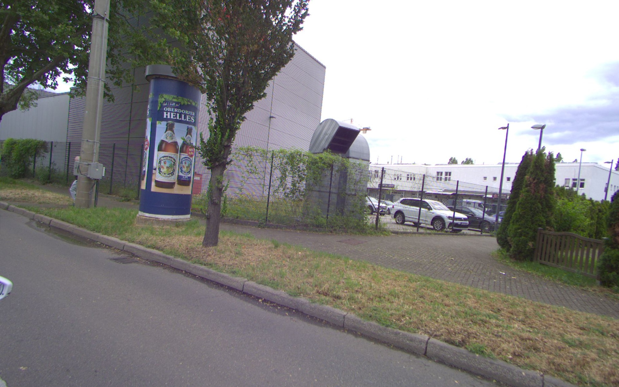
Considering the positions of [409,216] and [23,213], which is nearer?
[23,213]

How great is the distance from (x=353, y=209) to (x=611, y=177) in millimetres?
65902

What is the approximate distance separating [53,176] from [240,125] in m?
20.6

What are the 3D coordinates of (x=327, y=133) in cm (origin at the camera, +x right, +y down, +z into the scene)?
(64, -263, 1269)

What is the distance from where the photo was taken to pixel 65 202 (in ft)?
40.7

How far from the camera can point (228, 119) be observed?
634cm

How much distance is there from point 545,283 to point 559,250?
1962 millimetres

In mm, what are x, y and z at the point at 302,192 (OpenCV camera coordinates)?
(-286, -337, 11554)

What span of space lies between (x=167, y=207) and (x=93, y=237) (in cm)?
181

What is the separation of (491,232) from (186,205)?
15811 millimetres

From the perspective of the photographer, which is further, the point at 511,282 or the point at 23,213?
the point at 23,213

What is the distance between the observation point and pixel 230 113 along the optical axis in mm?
6458

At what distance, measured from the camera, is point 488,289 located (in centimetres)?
625

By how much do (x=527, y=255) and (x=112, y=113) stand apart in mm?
24697

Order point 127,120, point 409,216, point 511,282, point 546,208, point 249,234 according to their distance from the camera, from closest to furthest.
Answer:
point 511,282 → point 249,234 → point 546,208 → point 409,216 → point 127,120

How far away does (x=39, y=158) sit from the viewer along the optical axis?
2098cm

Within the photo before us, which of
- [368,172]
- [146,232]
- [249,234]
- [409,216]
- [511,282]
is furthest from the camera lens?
[409,216]

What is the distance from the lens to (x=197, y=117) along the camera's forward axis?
9.10 meters

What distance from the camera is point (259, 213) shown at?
40.8ft

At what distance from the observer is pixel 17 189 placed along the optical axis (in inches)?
558

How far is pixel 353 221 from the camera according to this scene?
41.0ft

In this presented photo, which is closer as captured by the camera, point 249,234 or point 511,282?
point 511,282

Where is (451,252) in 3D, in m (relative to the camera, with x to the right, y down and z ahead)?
(4.66, 1.62, 10.57)
